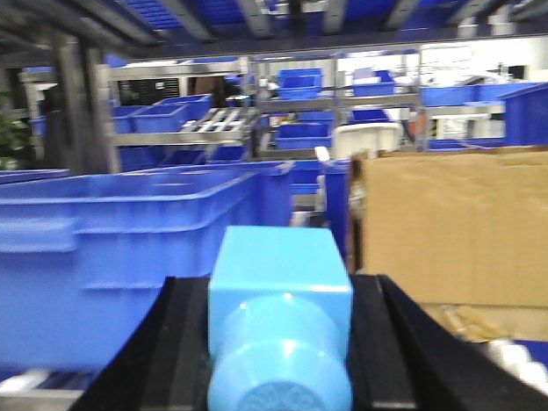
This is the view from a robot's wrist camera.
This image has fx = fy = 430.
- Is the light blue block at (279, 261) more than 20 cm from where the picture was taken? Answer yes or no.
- no
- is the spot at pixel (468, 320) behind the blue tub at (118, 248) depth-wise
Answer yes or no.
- yes
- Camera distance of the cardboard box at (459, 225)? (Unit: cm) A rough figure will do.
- approximately 44 cm
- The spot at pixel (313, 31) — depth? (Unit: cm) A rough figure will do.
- approximately 98 cm
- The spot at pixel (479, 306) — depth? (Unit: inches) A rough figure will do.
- approximately 17 in
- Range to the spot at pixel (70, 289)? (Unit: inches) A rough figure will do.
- approximately 15 in
